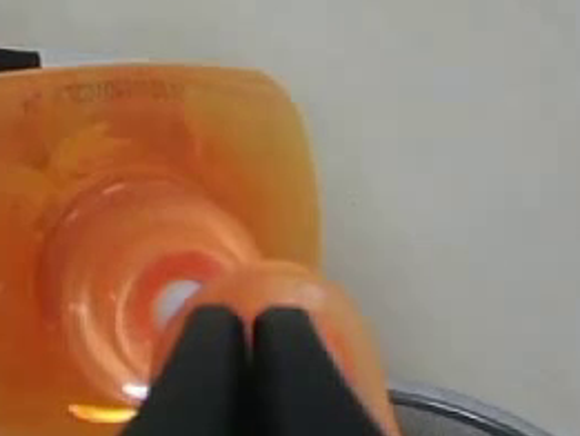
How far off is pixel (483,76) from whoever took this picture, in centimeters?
It's roughly 44.6 cm from the lens.
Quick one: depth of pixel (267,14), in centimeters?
45.7 cm or so.
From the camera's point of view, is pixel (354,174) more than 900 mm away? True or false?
False.
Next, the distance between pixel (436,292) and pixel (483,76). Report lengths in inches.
approx 3.9 in
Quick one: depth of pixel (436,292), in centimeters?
Pixel (436,292) sits about 39.9 cm away.
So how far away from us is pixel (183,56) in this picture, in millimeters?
Its depth is about 444 mm.
